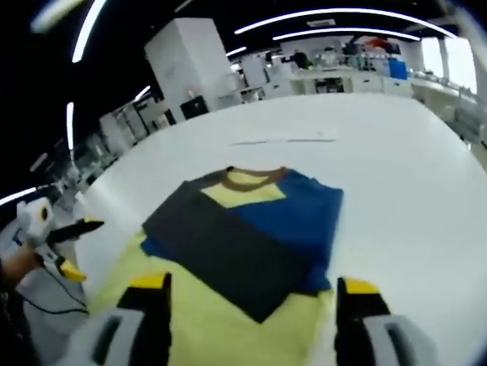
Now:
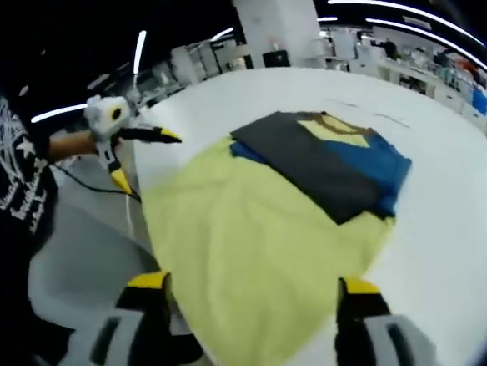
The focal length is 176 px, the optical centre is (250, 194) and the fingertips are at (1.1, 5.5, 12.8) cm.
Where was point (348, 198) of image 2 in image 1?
[266, 286]
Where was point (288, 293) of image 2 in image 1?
out of view
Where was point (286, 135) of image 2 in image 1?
[190, 217]
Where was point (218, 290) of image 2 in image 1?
out of view
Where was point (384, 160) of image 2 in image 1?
[305, 207]
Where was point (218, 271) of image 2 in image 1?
out of view
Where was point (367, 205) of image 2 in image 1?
[291, 287]
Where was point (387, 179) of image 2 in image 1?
[313, 234]
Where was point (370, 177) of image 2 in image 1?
[291, 241]
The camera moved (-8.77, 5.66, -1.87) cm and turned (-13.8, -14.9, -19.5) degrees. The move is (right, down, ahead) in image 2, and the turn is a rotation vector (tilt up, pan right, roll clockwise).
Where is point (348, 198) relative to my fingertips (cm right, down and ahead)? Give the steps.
Same point in image 1: (266, 286)
Lens distortion: too large to triangulate
Depth ≈ 19.5 cm
Right of the camera ≈ 12.1 cm
Down from the camera ≈ 0.5 cm
Offset = (right, down, depth) - fingertips = (12.1, 0.5, 19.5) - (1.1, 5.5, 12.8) = (11.0, -5.0, 6.7) cm
Between the fingers? no
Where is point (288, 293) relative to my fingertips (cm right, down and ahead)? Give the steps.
Same point in image 1: out of view, so can't triangulate
Depth ≈ 14.6 cm
Right of the camera ≈ 3.6 cm
Down from the camera ≈ 9.4 cm
Offset = (right, down, depth) - fingertips = (3.6, 9.4, 14.6) - (1.1, 5.5, 12.8) = (2.5, 3.9, 1.8) cm
Between the fingers? no
